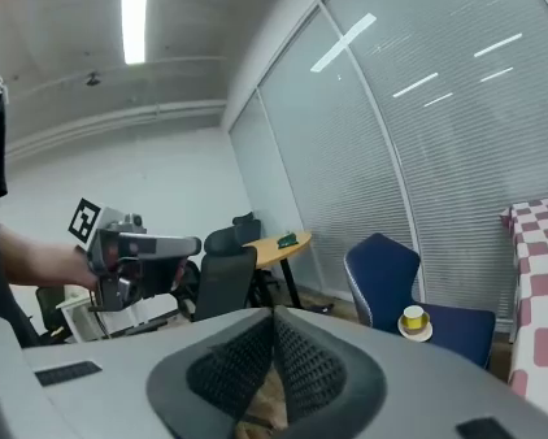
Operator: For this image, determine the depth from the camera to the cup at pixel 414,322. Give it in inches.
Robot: The camera is 25.5 inches from the cup at pixel 414,322.
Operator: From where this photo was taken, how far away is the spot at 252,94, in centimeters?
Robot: Close to 213.5 centimeters.
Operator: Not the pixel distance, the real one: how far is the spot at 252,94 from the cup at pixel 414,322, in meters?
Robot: Around 2.585 meters.
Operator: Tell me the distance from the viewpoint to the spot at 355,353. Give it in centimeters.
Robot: It's about 6.4 centimeters away.
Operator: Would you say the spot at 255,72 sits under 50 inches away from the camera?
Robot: no
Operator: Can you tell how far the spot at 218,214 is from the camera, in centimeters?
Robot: I'd estimate 297.9 centimeters.
